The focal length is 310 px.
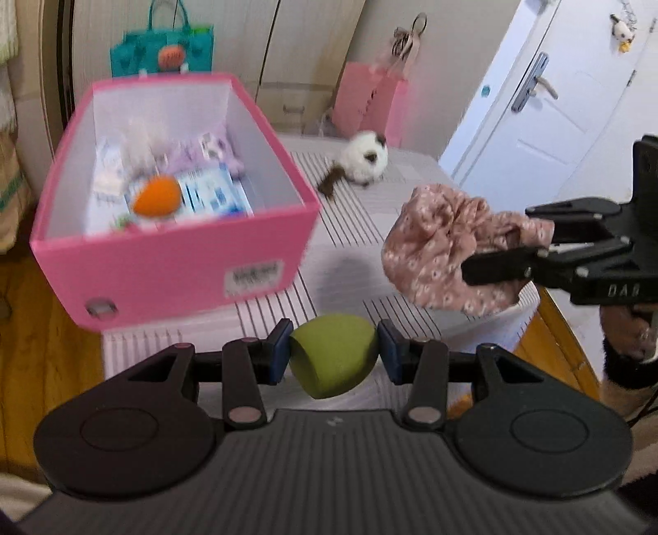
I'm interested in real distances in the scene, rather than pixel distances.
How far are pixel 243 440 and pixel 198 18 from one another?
3.668 feet

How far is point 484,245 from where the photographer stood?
16.1 cm

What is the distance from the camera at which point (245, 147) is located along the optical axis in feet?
1.12

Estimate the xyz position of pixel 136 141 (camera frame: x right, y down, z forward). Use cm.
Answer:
(-23.3, -13.5, 29.4)

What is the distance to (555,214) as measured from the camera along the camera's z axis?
0.18 meters

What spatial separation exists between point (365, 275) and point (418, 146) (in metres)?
0.69

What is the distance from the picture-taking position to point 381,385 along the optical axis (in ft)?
0.84

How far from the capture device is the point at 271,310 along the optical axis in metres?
0.28

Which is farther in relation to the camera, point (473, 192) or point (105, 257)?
point (473, 192)

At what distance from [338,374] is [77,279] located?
176mm

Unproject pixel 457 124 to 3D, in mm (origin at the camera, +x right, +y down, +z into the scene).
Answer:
(346, -359, 743)

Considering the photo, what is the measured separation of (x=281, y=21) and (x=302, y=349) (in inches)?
45.45

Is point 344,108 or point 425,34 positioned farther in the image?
point 344,108

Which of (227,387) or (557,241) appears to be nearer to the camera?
(227,387)

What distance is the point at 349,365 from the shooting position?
12.9cm

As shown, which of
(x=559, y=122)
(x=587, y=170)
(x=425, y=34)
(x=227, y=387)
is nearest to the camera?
(x=227, y=387)

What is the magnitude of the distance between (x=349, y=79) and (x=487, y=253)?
1.04 m

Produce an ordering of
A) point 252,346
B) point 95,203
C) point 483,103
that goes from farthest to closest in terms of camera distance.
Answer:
point 483,103, point 95,203, point 252,346

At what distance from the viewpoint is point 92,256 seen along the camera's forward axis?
146mm

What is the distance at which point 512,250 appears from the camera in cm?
14.9

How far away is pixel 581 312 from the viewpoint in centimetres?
122.4

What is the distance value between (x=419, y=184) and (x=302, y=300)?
0.35 metres

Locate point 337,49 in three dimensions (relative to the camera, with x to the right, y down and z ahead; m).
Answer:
(0.023, -0.845, 1.061)
